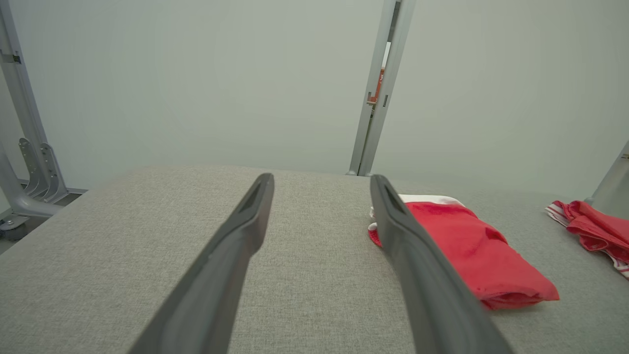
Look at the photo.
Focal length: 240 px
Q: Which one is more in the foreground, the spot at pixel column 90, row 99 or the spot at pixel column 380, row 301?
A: The spot at pixel column 380, row 301.
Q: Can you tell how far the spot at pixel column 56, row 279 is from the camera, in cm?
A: 21.7 cm.
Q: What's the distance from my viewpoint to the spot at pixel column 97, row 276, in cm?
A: 22.5 cm.
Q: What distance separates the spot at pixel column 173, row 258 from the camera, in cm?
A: 25.3 cm.
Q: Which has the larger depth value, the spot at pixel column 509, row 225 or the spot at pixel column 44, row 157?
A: The spot at pixel column 44, row 157.
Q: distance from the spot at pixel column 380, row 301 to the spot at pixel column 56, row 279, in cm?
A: 31.7 cm.
